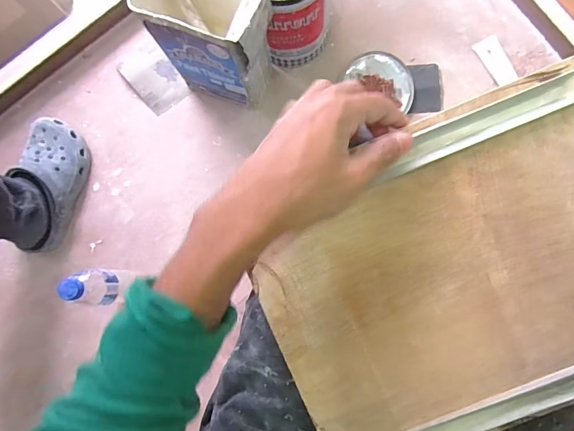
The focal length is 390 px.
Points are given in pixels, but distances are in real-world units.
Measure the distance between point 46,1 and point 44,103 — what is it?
42.7 centimetres

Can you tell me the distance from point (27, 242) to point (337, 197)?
0.672 metres

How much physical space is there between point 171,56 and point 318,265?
0.521 metres

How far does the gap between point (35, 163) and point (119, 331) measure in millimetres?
627

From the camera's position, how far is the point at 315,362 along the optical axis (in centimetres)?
33.1

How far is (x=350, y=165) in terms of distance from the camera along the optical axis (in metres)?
0.259

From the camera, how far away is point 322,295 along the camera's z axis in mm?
328

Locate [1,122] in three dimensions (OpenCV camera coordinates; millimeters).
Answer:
(-512, -163, 811)

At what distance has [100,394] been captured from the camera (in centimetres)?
24.5

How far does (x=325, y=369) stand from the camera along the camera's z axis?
1.084ft

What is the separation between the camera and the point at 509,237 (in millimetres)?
305

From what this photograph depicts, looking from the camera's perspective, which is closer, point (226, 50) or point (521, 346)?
point (521, 346)

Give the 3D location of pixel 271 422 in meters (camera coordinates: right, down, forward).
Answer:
(-0.013, 0.200, 0.363)

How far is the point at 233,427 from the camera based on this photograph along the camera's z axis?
14.23 inches

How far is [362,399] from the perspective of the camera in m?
0.328

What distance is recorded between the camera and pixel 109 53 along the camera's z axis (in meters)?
0.829

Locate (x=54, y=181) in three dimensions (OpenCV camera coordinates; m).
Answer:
(-0.402, -0.055, 0.761)

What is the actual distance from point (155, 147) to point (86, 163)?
5.01 inches

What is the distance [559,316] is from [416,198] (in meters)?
0.164

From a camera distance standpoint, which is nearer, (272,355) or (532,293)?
(532,293)

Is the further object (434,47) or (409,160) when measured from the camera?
(434,47)

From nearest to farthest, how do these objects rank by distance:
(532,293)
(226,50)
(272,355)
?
(532,293) < (272,355) < (226,50)

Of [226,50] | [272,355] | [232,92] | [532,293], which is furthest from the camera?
[232,92]
